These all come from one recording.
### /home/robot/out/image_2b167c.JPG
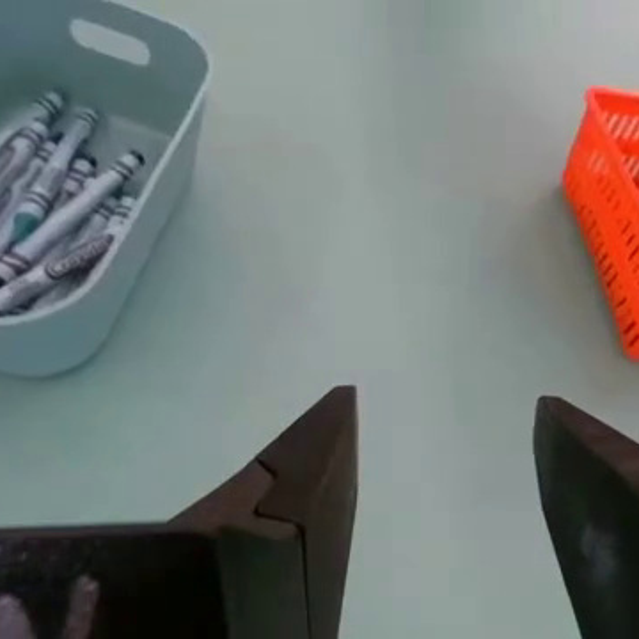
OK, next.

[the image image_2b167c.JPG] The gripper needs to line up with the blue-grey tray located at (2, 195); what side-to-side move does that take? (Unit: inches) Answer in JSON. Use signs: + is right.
{"right_in": -6.6}

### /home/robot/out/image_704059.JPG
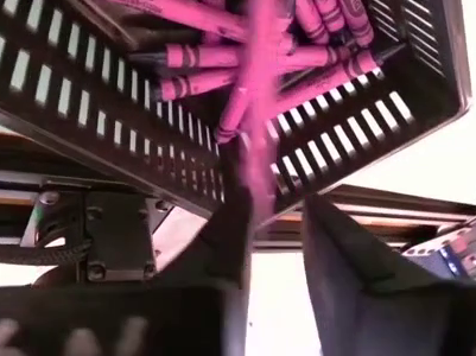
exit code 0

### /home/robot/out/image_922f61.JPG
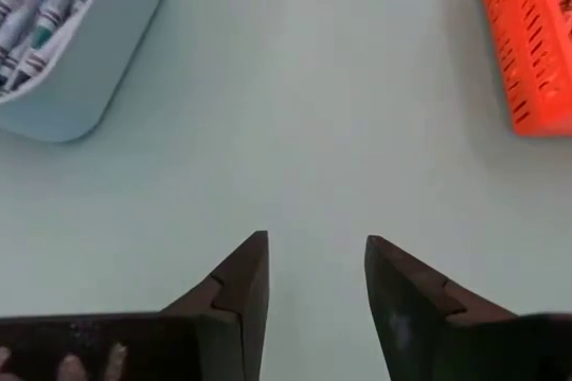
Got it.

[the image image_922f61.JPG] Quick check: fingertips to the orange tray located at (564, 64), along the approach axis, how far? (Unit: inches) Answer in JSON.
{"result_in": 3.0}

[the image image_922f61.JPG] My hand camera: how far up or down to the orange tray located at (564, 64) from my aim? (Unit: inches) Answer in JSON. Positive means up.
{"up_in": 2.2}

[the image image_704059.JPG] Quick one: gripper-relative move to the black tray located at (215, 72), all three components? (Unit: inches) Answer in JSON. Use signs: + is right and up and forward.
{"right_in": -0.9, "up_in": 1.0, "forward_in": 2.9}

